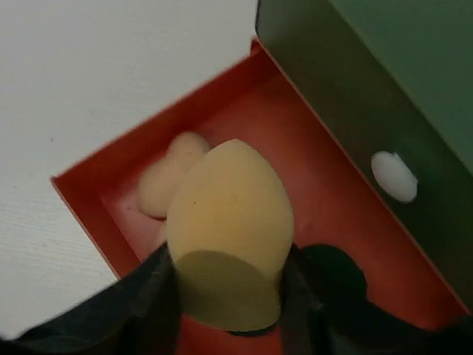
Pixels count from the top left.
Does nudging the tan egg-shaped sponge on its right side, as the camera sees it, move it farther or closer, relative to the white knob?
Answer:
farther
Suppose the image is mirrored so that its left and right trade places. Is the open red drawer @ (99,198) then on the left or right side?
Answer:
right
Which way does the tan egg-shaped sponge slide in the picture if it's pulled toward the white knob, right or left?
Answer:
right
